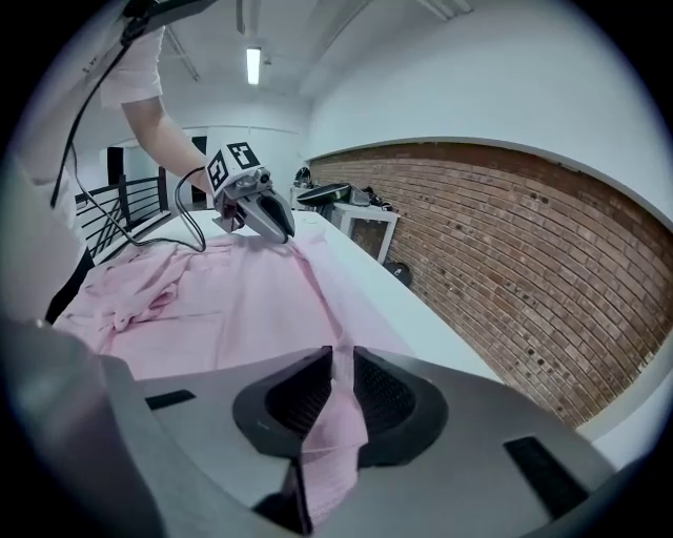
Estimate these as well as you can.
[request] Which is further into the scene, the surface at (427, 171) or the surface at (211, 289)?
[reply] The surface at (427, 171).
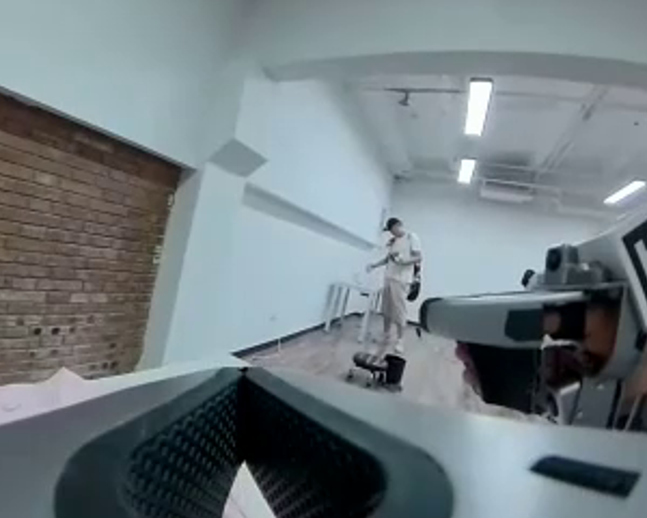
[request] Which is further into the scene, the surface at (415, 102) or the surface at (318, 35)?
[reply] The surface at (415, 102).
